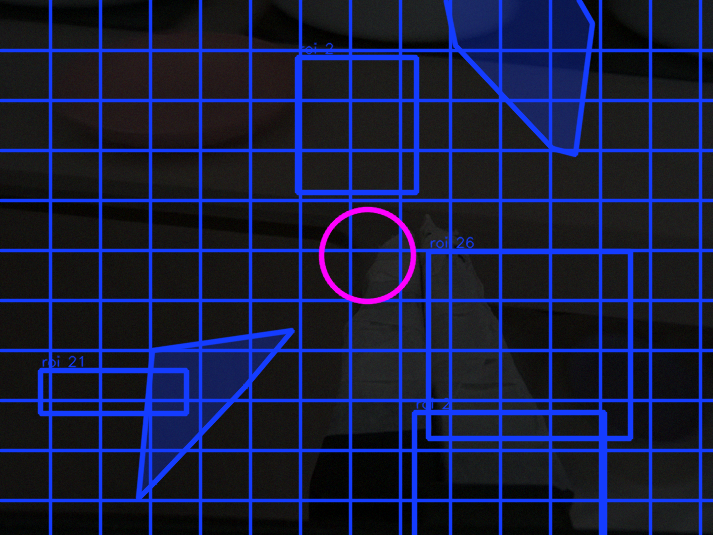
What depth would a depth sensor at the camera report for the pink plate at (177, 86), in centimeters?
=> The pink plate at (177, 86) lies at roughly 45.1 centimeters from the camera.
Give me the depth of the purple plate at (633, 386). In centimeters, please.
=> The range from the camera to the purple plate at (633, 386) is 70.3 centimeters.
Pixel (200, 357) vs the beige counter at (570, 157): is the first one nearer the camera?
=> no
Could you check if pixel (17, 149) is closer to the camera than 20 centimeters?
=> no
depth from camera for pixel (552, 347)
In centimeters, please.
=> The distance from the camera to pixel (552, 347) is 76.9 centimeters.
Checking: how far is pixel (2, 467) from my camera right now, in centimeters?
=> From the lens, pixel (2, 467) is about 80.5 centimeters away.
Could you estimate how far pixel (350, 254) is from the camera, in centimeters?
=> The photo places pixel (350, 254) at a depth of 36.9 centimeters.
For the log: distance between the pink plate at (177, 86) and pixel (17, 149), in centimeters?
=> distance from the pink plate at (177, 86) to pixel (17, 149) is roughly 14.3 centimeters
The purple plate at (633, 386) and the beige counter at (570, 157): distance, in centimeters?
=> The purple plate at (633, 386) and the beige counter at (570, 157) sit about 48.4 centimeters from each other.
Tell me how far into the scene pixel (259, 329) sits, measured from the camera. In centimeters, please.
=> The estimated depth of pixel (259, 329) from the camera is 44.4 centimeters.
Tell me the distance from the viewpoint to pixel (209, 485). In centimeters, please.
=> Pixel (209, 485) appears at a camera distance of 75.2 centimeters.
